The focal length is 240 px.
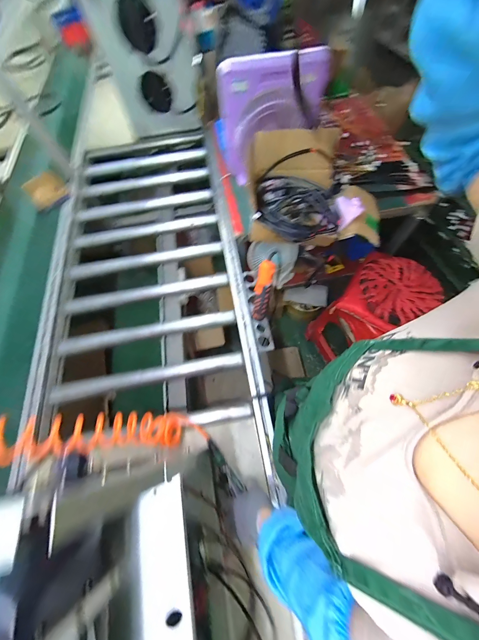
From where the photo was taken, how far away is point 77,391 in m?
0.680

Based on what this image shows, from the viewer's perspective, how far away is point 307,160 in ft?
2.630

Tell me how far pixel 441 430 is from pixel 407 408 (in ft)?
0.087

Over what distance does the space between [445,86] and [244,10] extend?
1258 millimetres

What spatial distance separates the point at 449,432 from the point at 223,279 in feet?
2.421

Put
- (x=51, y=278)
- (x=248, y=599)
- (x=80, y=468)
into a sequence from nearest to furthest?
1. (x=80, y=468)
2. (x=248, y=599)
3. (x=51, y=278)

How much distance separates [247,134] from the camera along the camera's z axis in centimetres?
82.1

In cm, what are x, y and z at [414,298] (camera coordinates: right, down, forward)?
(64.7, -8.0, 89.2)

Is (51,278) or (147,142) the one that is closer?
(51,278)

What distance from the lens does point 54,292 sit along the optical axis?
81.8 cm

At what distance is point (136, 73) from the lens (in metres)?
0.924

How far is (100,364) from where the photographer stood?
4.262ft

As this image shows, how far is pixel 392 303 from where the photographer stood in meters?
0.885

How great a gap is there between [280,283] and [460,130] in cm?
94.2

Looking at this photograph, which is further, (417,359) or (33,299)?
(33,299)

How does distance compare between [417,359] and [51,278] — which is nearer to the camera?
[417,359]

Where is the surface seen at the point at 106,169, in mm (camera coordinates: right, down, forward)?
(-611, -689, 1090)

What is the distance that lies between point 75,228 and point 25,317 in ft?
1.264

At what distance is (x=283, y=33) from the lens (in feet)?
4.487

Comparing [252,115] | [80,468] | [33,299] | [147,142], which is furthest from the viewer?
[147,142]

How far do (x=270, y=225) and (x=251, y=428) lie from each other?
579mm

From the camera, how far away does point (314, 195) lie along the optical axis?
75.6 cm

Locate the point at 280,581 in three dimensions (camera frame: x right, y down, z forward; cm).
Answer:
(6.0, 38.1, 35.2)
